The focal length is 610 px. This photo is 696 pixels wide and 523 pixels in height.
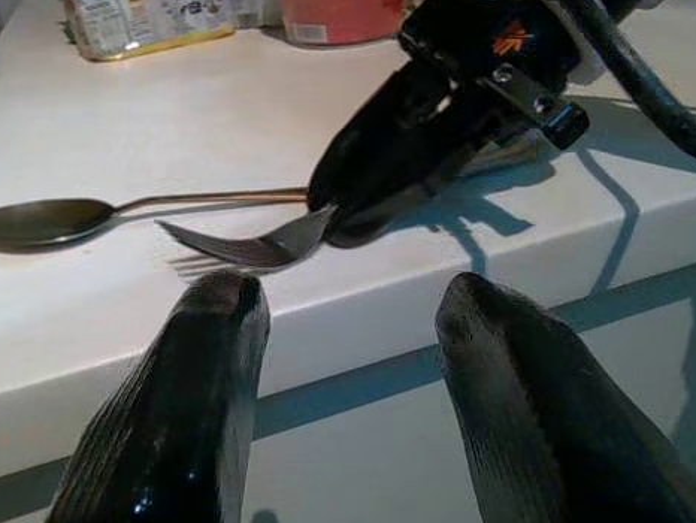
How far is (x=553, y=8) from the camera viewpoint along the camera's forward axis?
19.2cm

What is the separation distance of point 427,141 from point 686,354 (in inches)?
7.85

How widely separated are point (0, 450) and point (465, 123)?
0.19 metres

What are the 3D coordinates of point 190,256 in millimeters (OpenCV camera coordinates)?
(-62, -2, 235)

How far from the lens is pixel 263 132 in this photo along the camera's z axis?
34.6 cm

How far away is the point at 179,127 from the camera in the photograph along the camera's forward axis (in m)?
0.36

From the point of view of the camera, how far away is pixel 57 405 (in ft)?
0.63

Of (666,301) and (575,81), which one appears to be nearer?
(575,81)

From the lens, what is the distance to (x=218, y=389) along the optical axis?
0.223 ft

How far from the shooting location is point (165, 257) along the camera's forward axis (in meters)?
0.24

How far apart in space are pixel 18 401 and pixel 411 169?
0.15 meters

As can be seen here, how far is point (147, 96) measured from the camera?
43.2 centimetres

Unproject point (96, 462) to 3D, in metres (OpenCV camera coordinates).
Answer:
(-0.027, 0.021, 0.063)

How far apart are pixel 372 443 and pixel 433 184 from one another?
0.13 m

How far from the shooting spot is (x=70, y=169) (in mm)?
323

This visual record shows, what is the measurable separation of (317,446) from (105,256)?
122 millimetres

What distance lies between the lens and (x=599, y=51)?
149 mm

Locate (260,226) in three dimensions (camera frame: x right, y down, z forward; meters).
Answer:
(-0.036, -0.015, 0.250)

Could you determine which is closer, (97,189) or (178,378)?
(178,378)

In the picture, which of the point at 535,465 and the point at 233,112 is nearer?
the point at 535,465

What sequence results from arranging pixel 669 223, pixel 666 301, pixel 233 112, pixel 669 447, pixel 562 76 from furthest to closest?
pixel 233 112 > pixel 666 301 > pixel 669 223 > pixel 562 76 > pixel 669 447

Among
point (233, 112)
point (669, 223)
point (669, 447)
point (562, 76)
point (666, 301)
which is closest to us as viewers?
point (669, 447)
